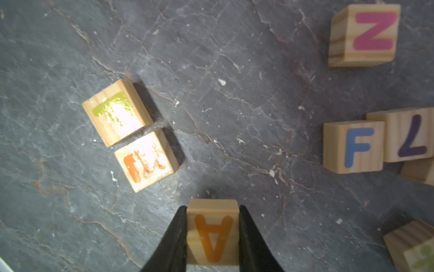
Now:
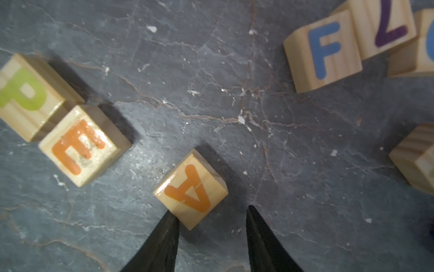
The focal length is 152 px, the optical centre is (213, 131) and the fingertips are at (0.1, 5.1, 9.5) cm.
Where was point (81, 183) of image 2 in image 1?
[138, 190]
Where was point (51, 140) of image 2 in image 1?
[125, 151]
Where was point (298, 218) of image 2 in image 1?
[295, 264]
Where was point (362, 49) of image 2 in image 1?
[387, 154]
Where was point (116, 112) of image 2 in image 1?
[174, 138]
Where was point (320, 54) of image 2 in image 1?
[352, 149]
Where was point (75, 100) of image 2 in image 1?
[149, 122]
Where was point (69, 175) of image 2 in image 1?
[130, 181]
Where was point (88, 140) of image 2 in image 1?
[153, 160]
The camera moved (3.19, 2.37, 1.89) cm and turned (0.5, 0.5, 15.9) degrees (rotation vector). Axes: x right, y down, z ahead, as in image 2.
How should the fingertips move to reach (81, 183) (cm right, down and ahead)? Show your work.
In image 1: (138, 190)
Lens distortion: small
With the camera's turn undone = (138, 190) rotated by (-0.5, -0.5, -15.9) degrees = (155, 210)
Parallax in x = 155 - 81 = 74 px
Pixels from centre = 155 - 213 = -58 px
Depth = (focal length * move right - pixels from centre * move ahead) / parallax = (152 * 3.19 - (-58) * 1.89) / 74 = (484.88 - (-109.62)) / 74 = 594.5 / 74 = 8.0 cm
Right of the camera: about -7.0 cm
Down from the camera: about 2.5 cm
Offset = (right, down, depth) - fingertips = (-7.0, 2.5, 8.0) - (0.1, 5.1, 9.5) = (-7.1, -2.6, -1.5) cm
Would the fingertips close on that exact spot? no
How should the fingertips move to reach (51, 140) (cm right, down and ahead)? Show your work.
In image 1: (125, 151)
Lens distortion: small
With the camera's turn undone = (125, 151) rotated by (-0.5, -0.5, -15.9) degrees = (132, 176)
Parallax in x = 132 - 51 = 81 px
Pixels from centre = 132 - 213 = -81 px
Depth = (focal length * move right - pixels from centre * move ahead) / parallax = (152 * 3.19 - (-81) * 1.89) / 81 = (484.88 - (-153.09)) / 81 = 637.97 / 81 = 7.9 cm
Right of the camera = (x - centre x) * depth / focal length = (51 - 213) * 7.9 / 152 = -8.4 cm
Down from the camera = (y - centre y) * depth / focal length = (140 - 131) * 7.9 / 152 = 0.5 cm
Offset = (right, down, depth) - fingertips = (-8.4, 0.5, 7.9) - (0.1, 5.1, 9.5) = (-8.5, -4.6, -1.6) cm
Would the fingertips close on that exact spot? no
